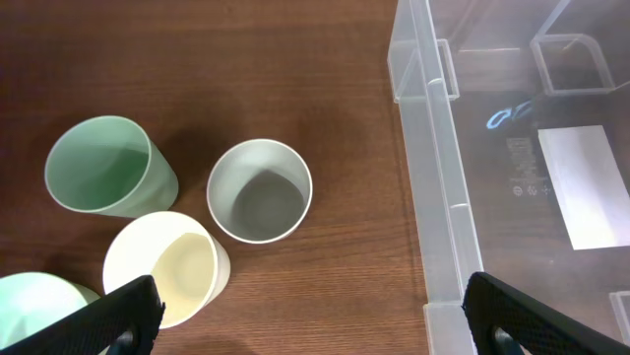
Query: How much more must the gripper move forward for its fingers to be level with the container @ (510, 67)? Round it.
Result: 31 centimetres
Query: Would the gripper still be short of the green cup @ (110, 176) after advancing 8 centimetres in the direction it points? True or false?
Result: true
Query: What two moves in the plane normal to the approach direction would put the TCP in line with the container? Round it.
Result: 22 centimetres right and 3 centimetres up
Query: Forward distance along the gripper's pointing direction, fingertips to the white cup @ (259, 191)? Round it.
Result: 20 centimetres
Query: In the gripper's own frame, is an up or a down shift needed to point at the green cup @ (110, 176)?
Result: down
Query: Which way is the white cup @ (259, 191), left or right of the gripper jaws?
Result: left
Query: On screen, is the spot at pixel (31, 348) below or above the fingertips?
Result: below
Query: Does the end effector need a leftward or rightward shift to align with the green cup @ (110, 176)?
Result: left
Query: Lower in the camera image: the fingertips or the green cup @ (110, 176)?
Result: the fingertips
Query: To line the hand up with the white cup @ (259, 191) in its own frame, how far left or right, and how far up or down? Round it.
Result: 5 centimetres left and 8 centimetres down
